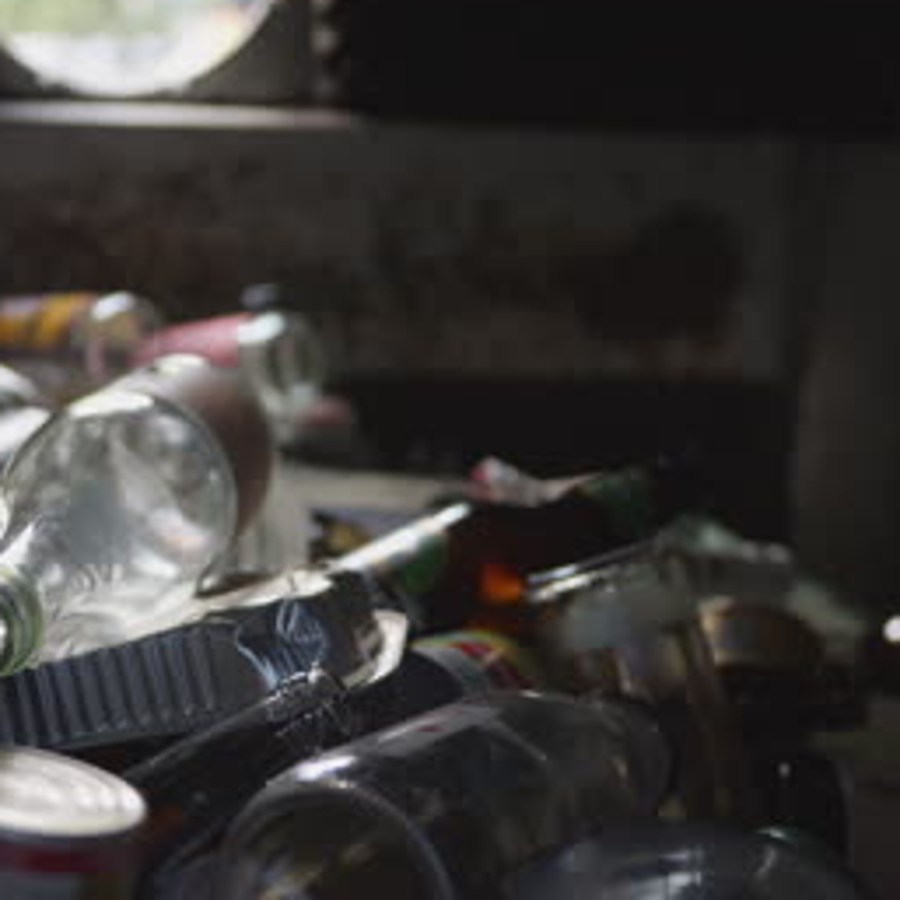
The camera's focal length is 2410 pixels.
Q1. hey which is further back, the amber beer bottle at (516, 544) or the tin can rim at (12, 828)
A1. The amber beer bottle.

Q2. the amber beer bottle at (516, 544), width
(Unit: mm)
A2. About 55 millimetres.

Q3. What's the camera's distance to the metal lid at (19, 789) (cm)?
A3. About 73.1 centimetres.

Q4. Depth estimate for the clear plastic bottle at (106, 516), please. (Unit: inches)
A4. About 37.4 inches.

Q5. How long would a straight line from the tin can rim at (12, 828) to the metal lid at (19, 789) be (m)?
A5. About 0.040 metres.

